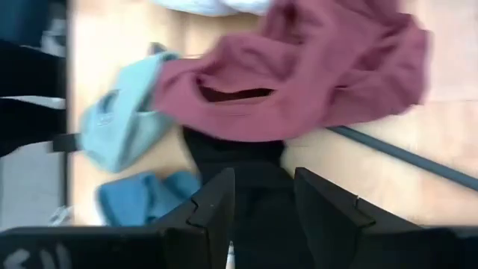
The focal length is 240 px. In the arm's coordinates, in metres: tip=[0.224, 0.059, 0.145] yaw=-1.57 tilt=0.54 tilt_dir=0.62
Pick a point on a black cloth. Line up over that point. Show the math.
Black cloth: at (257, 168)
Where the gripper would land: (296, 163)
Gap right in the picture ≈ -0.028 m
Gap up in the picture ≈ -0.003 m
Picture right, in the arm's axes = (cos(yaw), sin(yaw)) = (cos(-1.57), sin(-1.57)) = (0.001, -1.000)
Picture up, in the arm's axes = (-sin(yaw), cos(yaw)) = (1.000, 0.001)
Move = gap right * picture right + gap up * picture up = -0.028 * (0.001, -1.000) + (-0.003) * (1.000, 0.001) = (-0.003, 0.028) m
New position = tip + move = (0.224, 0.059) + (-0.003, 0.028) = (0.221, 0.087) m
Length of the move = sqrt((-0.003)^2 + 0.028^2) = 0.028 m
Lined up before the move (within 0.02 m)? 0.028 >= 0.02, so no
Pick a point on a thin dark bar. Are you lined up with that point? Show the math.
Thin dark bar: at (404, 152)
Where the gripper would land: (296, 163)
Gap right in the picture ≈ 0.097 m
Gap up in the picture ≈ 0.012 m
Picture right, in the arm's axes = (cos(yaw), sin(yaw)) = (cos(-1.57), sin(-1.57)) = (0.001, -1.000)
Picture up, in the arm's axes = (-sin(yaw), cos(yaw)) = (1.000, 0.001)
Move = gap right * picture right + gap up * picture up = 0.097 * (0.001, -1.000) + 0.012 * (1.000, 0.001) = (0.012, -0.097) m
New position = tip + move = (0.224, 0.059) + (0.012, -0.097) = (0.236, -0.038) m
Length of the move = sqrt(0.012^2 + (-0.097)^2) = 0.098 m
Lined up (within 0.02 m)? 0.098 >= 0.02, so no
